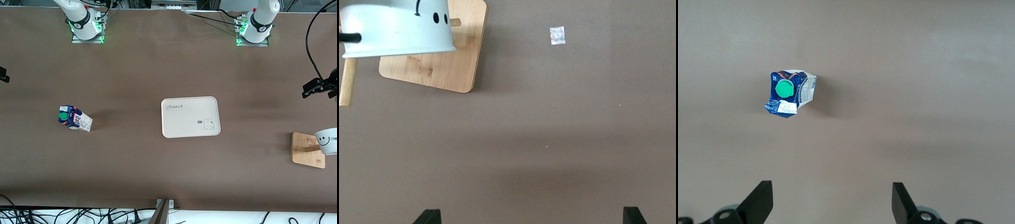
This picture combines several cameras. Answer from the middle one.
Question: I want to point straight at the small white scrap located at x=556, y=37. In my camera view, up or down?
[a] down
[b] up
Answer: b

Question: Tell me the sideways offset of the small white scrap located at x=556, y=37 relative to the end effector.
Answer: right: 1.4 cm

